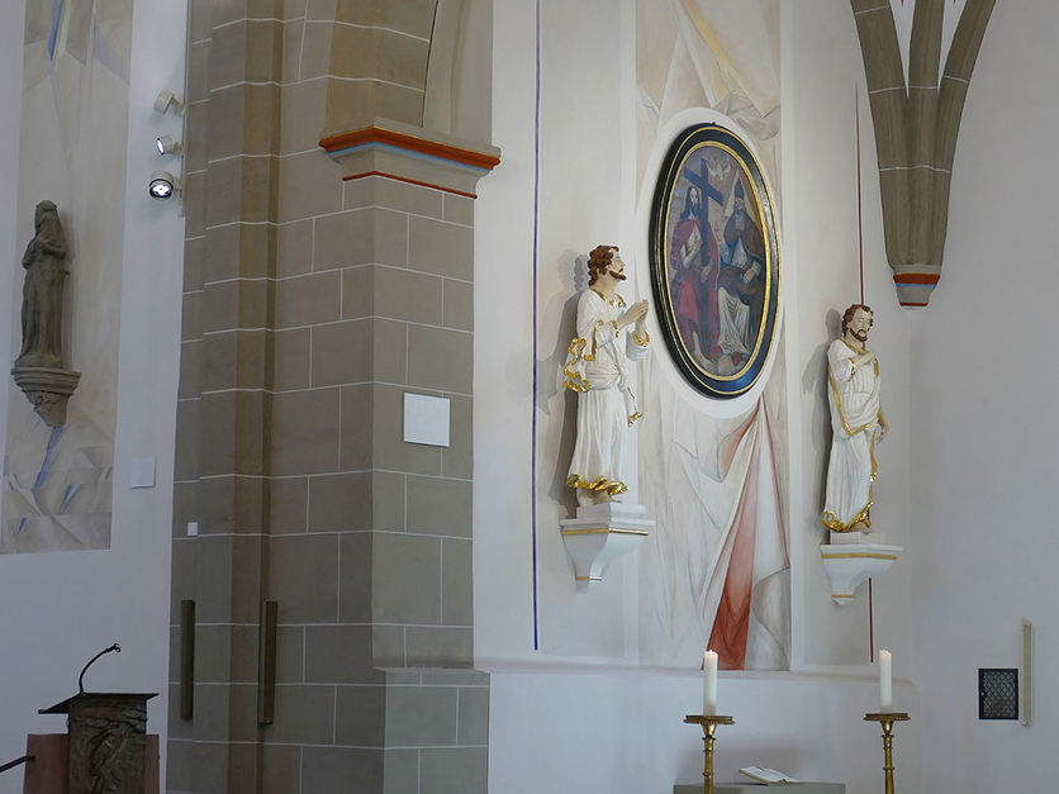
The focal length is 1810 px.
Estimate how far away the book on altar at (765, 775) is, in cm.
882.0
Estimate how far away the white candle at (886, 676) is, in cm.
913.3
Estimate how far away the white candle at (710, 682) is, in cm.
820.3
